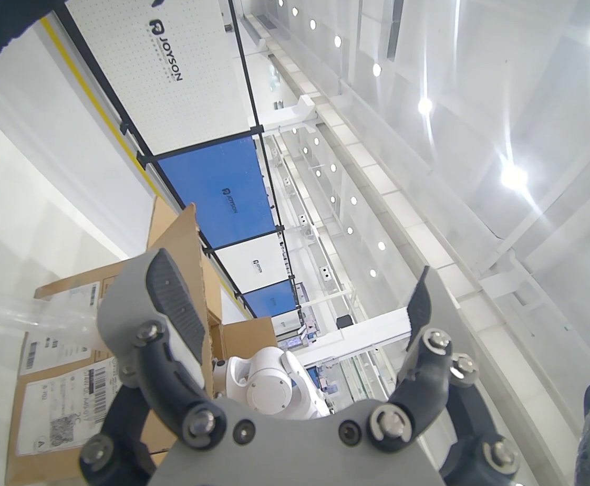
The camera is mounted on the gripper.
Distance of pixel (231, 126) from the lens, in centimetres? 233
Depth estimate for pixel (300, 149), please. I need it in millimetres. 8546
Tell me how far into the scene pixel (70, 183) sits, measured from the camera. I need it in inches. 52
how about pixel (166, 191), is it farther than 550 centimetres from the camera no
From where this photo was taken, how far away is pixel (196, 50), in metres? 1.83
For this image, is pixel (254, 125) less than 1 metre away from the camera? no
